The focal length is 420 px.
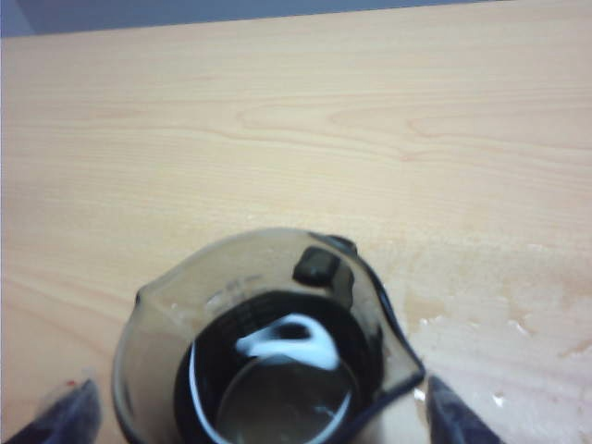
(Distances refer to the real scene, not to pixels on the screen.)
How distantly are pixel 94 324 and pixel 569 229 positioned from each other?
197 mm

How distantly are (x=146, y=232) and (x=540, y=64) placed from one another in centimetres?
26.0

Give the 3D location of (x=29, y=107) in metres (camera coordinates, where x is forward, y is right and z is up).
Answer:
(0.359, -0.231, 0.096)

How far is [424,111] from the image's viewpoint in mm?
251

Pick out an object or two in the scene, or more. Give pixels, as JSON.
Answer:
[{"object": "cup", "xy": [264, 346]}, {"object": "coconut rum", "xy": [277, 398]}]

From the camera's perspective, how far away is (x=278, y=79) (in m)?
0.317

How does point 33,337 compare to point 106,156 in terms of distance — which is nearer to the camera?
point 33,337

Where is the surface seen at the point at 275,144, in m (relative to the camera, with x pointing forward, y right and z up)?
(0.252, -0.016, 0.045)

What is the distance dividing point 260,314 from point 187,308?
20 mm

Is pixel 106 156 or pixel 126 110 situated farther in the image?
pixel 126 110

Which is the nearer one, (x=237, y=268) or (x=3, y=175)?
(x=237, y=268)

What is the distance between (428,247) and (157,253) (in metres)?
0.123

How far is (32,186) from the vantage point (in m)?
0.263

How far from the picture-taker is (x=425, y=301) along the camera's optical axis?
6.18 inches

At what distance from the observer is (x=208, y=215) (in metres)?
0.214

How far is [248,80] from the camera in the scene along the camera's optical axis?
325mm

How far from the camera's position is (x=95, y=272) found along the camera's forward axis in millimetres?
197

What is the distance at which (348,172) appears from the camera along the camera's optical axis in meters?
0.221
